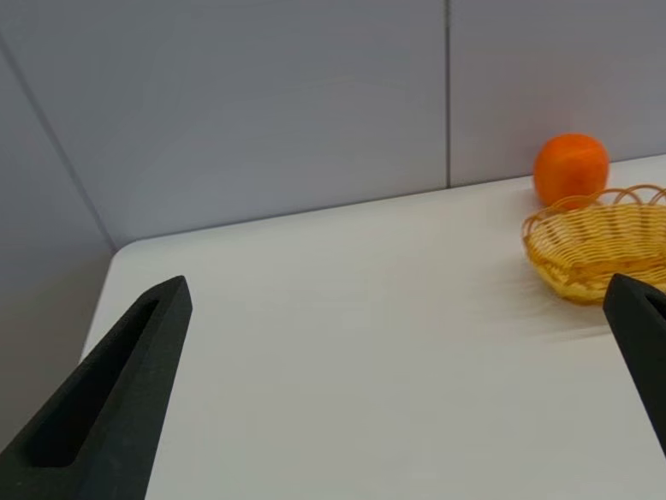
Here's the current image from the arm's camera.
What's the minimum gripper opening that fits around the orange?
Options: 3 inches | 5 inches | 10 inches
3 inches
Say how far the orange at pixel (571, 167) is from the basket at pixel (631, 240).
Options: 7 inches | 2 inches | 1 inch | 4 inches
4 inches
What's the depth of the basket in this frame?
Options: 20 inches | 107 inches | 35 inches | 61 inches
20 inches
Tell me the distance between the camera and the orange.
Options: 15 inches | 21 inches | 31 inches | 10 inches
21 inches
